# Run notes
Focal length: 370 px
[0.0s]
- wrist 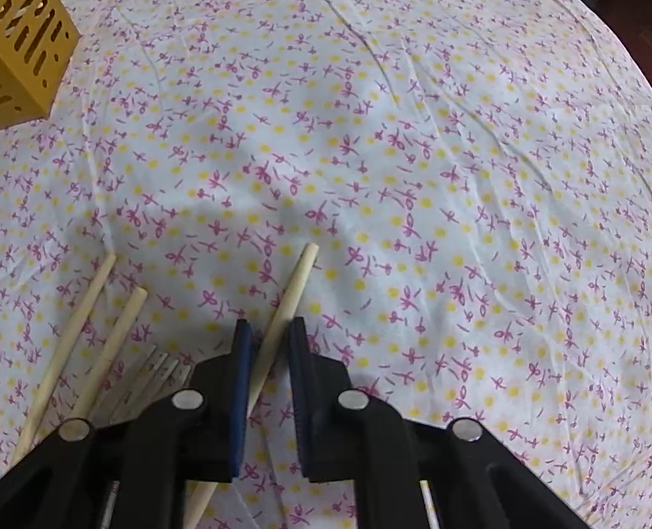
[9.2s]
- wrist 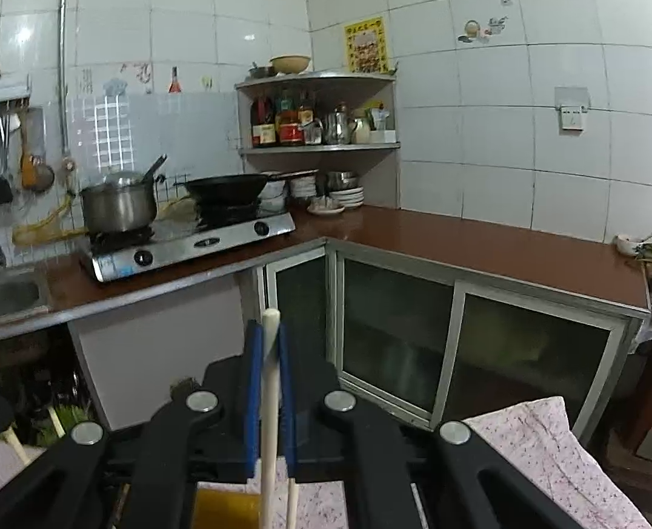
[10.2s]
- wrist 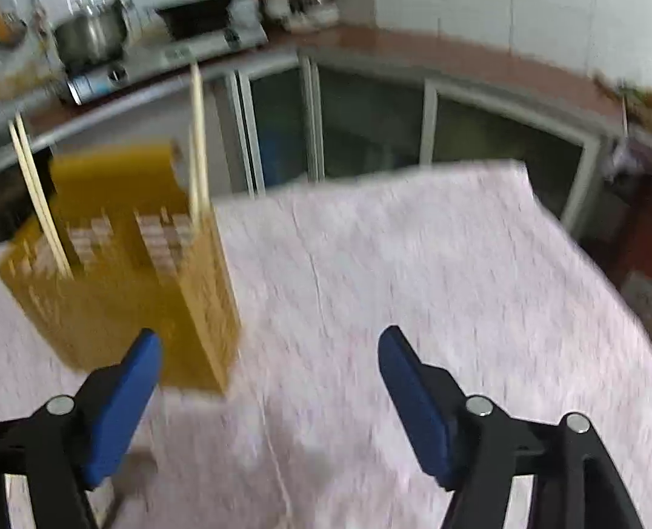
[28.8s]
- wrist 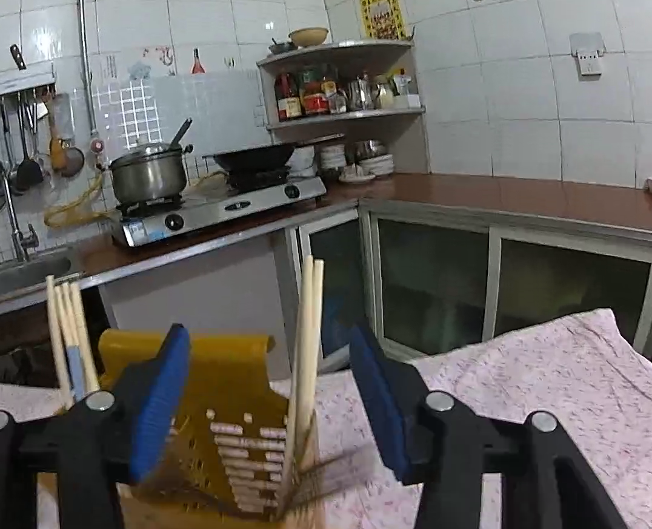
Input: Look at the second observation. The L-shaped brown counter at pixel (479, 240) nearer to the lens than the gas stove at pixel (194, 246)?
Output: no
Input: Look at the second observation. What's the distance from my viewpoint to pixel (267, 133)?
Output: 164.7 cm
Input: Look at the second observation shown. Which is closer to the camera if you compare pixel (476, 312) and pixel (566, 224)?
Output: pixel (476, 312)
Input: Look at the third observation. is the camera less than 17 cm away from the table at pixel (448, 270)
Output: no
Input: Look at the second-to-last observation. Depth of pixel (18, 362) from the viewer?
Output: 26.6 cm
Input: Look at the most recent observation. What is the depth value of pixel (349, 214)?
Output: 134.2 cm
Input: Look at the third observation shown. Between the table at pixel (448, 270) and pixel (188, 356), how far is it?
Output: 25.4 cm
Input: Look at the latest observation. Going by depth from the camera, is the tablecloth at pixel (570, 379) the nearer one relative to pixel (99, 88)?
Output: yes
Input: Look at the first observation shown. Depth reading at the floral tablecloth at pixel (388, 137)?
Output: 14.8 cm
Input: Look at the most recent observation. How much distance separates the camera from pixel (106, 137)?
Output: 121.5 cm
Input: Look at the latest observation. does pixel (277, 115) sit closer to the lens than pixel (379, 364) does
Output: no
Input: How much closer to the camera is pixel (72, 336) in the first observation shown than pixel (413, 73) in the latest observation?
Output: 146.1 cm
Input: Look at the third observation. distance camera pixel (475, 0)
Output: 114.0 cm
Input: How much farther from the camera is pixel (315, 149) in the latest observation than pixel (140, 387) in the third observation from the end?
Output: 79.2 cm
